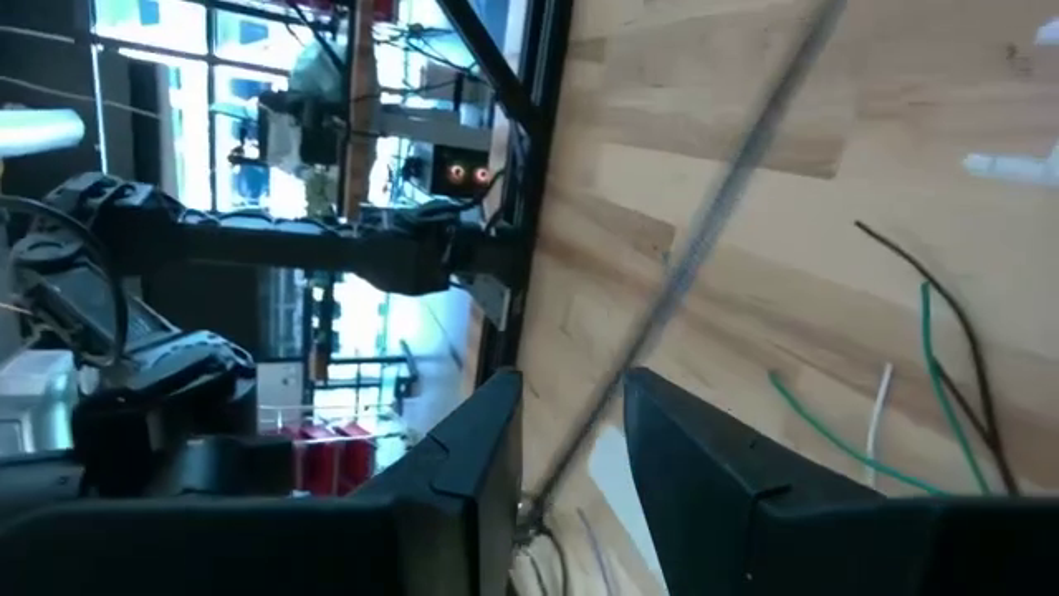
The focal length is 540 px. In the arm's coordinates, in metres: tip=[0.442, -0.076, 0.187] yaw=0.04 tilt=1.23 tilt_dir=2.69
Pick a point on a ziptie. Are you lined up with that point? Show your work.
Ziptie: pixel (695, 264)
Spot straight below the gripper: right of the image
Offset right in the image ~ -0.184 m
Offset up in the image ~ 0.069 m
Image right, in the arm's axes = (cos(yaw), sin(yaw)) = (cos(0.04), sin(0.04)) = (0.999, 0.040)
Image up, in the arm's axes = (-sin(yaw), cos(yaw)) = (-0.040, 0.999)
Move = offset right * image right + offset up * image up = -0.184 * (0.999, 0.040) + 0.069 * (-0.040, 0.999) = (-0.187, 0.062) m
Goal = tip + move = (0.442, -0.076) + (-0.187, 0.062) = (0.255, -0.014) m
Distance to move = sqrt((-0.187)**2 + 0.062**2) = 0.197 m
Lined up (within 0.02 m)? 0.197 >= 0.02, so no
